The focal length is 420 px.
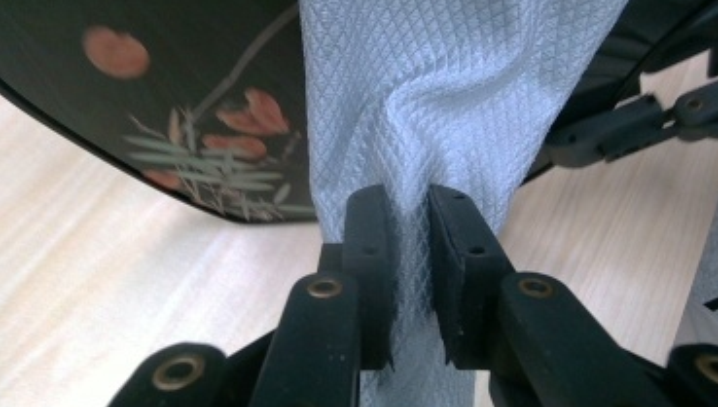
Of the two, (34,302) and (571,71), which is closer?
(571,71)

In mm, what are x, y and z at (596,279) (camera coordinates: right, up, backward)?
(129, -41, -226)

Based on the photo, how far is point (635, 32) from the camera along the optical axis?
5.46 inches

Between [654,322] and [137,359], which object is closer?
[137,359]

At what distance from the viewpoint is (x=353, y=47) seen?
0.089 meters

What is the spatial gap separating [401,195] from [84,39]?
0.282 feet

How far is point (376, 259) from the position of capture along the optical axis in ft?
0.248

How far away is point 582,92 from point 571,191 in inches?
4.11

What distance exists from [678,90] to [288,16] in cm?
28.2

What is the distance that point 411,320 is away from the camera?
99mm

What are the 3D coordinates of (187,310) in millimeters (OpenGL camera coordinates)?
(-82, -51, -204)

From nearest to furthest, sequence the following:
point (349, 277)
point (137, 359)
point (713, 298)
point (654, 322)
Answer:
point (349, 277), point (137, 359), point (654, 322), point (713, 298)

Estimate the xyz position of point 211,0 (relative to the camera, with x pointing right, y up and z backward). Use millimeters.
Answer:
(-34, 47, -97)

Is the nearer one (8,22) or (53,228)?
(8,22)

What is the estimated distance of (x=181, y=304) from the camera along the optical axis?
0.204 meters

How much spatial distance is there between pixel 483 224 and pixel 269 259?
0.493ft

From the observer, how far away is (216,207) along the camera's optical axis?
0.194 m

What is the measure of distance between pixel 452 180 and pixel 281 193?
103 millimetres

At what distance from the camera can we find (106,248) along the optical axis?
0.208 metres

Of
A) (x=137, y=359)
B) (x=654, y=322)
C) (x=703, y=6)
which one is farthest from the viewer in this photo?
(x=654, y=322)

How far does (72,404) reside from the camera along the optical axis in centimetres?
18.9

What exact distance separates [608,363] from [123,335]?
0.679 feet

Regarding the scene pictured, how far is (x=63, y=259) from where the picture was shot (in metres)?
0.205
